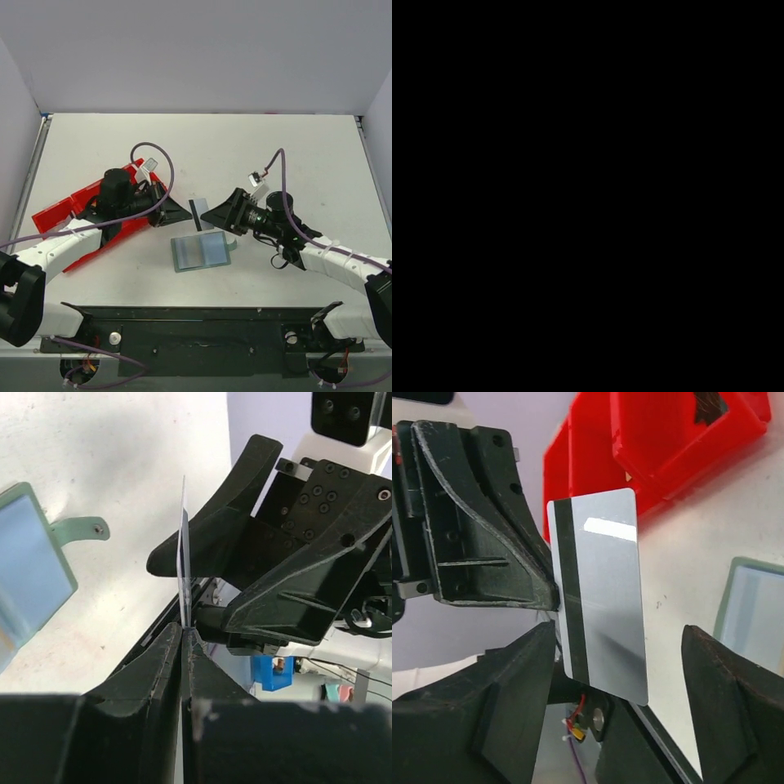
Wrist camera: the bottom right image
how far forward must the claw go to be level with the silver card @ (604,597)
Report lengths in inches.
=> 0.4 in
